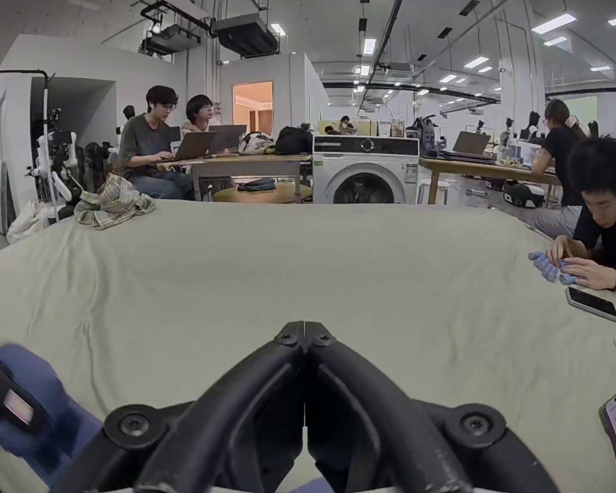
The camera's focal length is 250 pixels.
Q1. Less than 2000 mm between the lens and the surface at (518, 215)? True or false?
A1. false

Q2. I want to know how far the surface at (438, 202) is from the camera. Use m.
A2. It's 2.070 m away.

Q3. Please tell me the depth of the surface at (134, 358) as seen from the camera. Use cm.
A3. 25.4 cm from the camera.

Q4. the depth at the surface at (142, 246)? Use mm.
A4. 571 mm, roughly.

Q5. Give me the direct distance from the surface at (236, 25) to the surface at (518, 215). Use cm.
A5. They're about 597.4 cm apart.

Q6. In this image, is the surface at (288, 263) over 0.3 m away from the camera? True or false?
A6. true

